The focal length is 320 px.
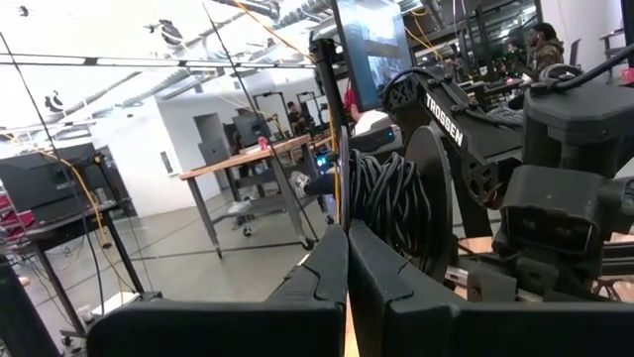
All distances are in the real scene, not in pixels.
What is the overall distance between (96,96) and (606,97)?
6489 millimetres

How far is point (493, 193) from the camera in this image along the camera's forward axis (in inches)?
11.83

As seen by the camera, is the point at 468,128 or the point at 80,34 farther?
the point at 80,34

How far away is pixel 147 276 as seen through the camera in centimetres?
327.3

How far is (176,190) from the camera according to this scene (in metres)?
5.769

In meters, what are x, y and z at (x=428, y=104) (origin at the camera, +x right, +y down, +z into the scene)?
(0.142, -0.101, 0.418)

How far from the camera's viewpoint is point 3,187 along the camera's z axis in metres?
2.062

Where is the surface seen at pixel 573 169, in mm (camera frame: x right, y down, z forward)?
(179, -9, 224)

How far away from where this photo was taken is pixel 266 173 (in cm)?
331.7

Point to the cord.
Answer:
(388, 198)

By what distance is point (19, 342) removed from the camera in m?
1.384

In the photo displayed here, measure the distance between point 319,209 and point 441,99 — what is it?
3.235 metres

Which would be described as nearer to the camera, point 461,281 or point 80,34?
point 461,281

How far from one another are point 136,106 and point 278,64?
2.603 m

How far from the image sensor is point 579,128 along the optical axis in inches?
8.27

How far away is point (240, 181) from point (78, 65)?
188.0 centimetres

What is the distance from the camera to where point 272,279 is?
2541 mm

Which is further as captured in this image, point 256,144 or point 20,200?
point 256,144
